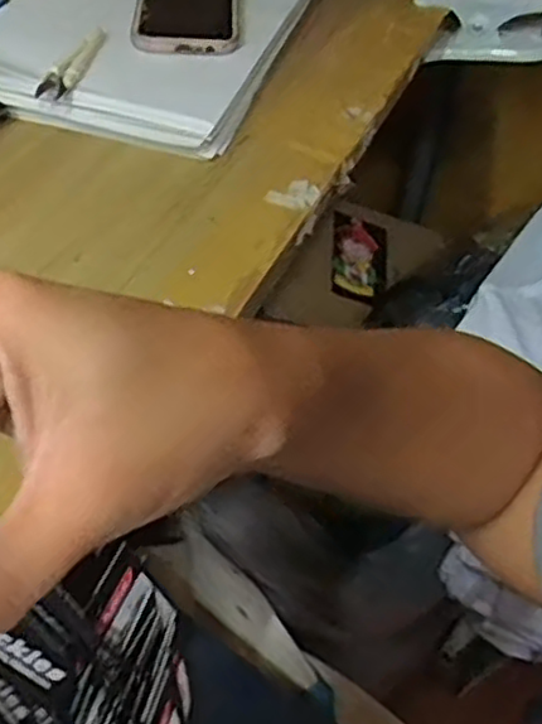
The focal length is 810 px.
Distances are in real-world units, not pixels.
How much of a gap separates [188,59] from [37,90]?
4.43 inches

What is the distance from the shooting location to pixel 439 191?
1.090 metres

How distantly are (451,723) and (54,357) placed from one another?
1186 millimetres

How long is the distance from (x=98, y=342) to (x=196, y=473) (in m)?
0.035

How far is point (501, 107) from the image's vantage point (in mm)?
1079

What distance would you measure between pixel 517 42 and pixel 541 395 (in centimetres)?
51.8

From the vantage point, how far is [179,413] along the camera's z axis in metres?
0.167

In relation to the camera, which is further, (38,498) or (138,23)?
(138,23)

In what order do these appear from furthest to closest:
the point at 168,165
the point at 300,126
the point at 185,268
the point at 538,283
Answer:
the point at 538,283 → the point at 300,126 → the point at 168,165 → the point at 185,268

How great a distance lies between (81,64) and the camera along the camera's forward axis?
0.548 metres

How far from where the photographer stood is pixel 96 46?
56.7 cm

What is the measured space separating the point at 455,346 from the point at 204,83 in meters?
0.337

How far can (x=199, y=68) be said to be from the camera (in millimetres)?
567

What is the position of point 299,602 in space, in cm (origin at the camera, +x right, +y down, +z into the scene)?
(2.7, 25.5, 90.2)

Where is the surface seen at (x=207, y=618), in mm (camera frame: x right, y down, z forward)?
(-51, 196, 639)

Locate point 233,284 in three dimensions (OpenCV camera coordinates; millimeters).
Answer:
(-22, -45, 464)

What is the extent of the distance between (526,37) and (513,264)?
0.230 metres

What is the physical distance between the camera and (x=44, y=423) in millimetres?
155

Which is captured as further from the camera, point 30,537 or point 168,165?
point 168,165

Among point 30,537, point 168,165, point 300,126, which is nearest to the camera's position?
point 30,537

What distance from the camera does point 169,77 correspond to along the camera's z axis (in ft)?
1.804

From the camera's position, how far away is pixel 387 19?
2.306ft

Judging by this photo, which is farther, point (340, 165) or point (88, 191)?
point (340, 165)
